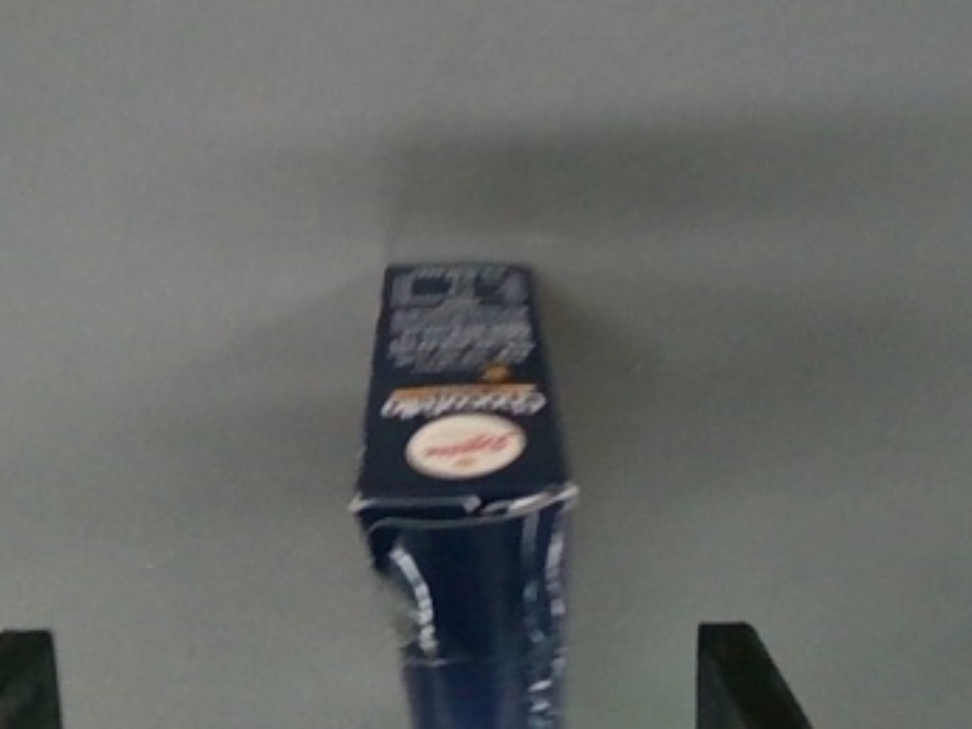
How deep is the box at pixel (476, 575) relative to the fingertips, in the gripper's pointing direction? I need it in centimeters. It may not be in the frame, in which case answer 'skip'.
4.5

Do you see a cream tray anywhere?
No

